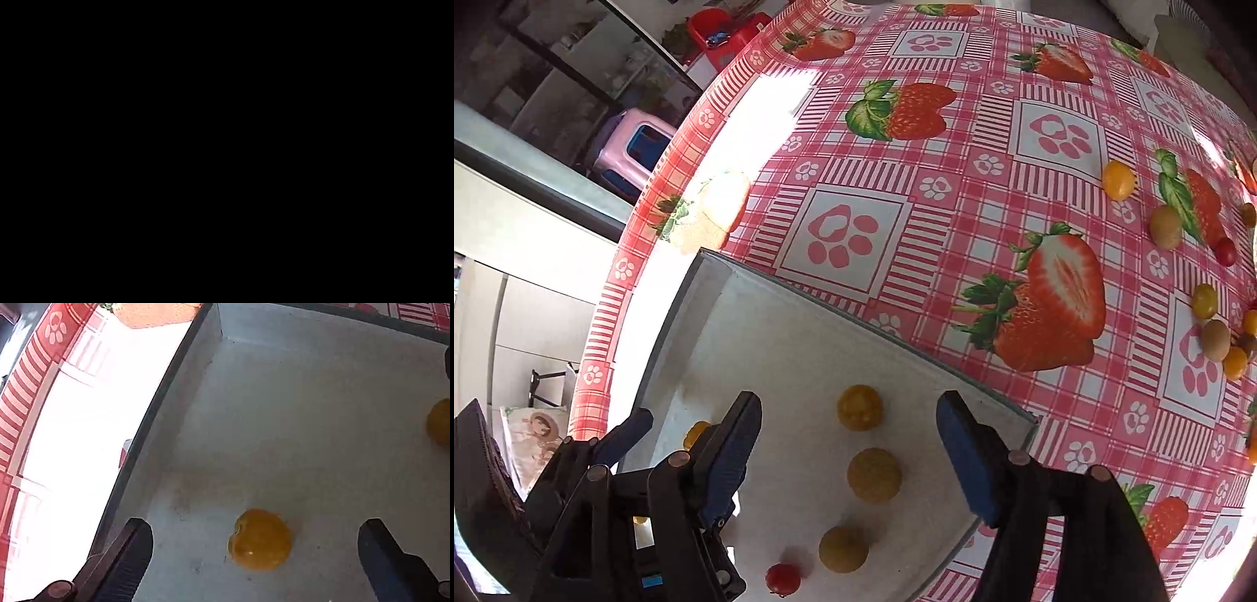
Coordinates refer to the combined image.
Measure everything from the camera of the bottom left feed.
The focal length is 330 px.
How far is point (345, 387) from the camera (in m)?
0.166
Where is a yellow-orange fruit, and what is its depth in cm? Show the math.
Location: (260, 539)
Opposite edges: (250, 570), (272, 512)
Size in pixels = sqrt((272 - 250)^2 + (570 - 512)^2) = 62 px
Real size ≈ 2.4 cm
Depth = focal length * real size / size in pixels = 330 * 2.4 / 62 = 12.8 cm
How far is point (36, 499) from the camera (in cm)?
13.4
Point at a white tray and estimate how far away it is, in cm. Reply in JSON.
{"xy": [305, 371], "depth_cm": 17.2}
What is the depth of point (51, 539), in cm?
13.4
